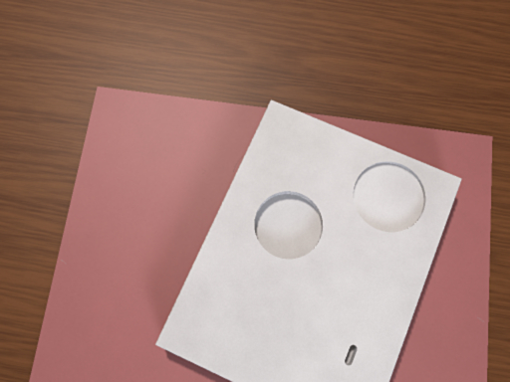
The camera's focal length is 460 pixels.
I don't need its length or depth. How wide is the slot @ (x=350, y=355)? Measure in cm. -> 0.5
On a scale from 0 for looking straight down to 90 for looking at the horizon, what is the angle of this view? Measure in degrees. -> 13
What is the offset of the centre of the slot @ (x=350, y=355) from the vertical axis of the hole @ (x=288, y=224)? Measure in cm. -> 8.9
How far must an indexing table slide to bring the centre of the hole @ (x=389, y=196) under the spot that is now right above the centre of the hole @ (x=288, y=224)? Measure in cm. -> 7.0
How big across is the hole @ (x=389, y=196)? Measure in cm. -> 4.8
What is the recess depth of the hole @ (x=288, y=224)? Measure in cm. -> 0.9
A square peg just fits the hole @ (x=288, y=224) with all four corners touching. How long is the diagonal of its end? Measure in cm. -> 4.5
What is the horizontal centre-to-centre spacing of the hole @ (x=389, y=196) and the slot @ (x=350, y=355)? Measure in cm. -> 10.5
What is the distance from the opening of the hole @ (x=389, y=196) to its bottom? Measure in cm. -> 0.4
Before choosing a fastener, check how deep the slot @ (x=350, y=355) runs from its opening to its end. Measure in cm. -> 0.8
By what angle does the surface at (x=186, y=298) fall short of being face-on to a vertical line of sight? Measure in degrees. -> 0
